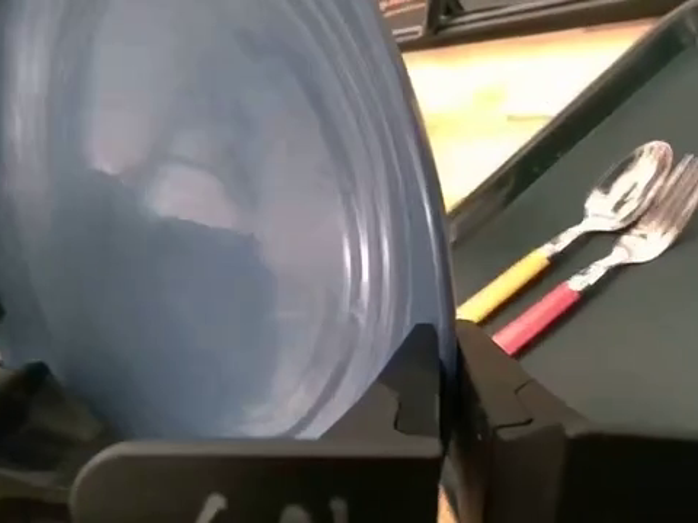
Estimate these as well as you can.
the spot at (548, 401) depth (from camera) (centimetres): 6.6
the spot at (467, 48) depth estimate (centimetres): 53.3
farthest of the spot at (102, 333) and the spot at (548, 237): spot at (548, 237)
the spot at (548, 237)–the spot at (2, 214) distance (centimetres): 31.1
